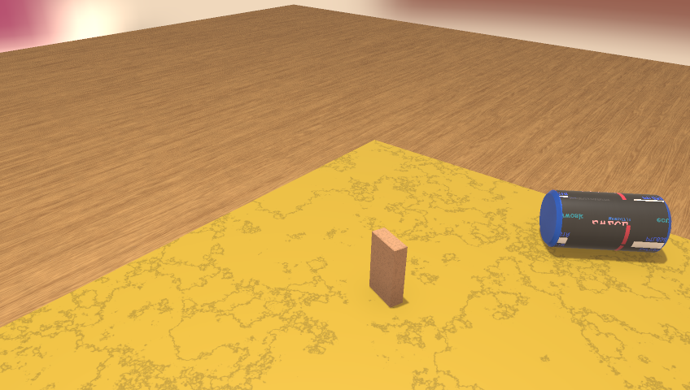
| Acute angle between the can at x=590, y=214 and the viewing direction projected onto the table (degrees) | 86 |
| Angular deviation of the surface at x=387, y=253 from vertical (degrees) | 0 |
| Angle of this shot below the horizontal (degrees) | 29 |
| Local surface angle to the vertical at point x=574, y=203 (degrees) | 63 |
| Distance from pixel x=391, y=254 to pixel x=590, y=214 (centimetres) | 24.1 |
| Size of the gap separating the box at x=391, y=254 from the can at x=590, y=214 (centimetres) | 19.3 |
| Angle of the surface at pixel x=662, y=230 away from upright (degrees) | 19 |
